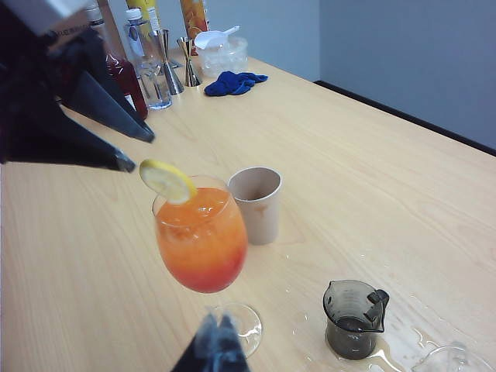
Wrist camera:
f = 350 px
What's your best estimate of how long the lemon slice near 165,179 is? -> ~0.050 m
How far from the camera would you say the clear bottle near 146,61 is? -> ~0.912 m
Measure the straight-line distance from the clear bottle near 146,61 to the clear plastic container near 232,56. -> ~0.257 m
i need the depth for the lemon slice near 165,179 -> ~0.293 m
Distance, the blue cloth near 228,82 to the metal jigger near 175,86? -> ~0.151 m
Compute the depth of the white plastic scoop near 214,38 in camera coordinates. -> ~1.051 m
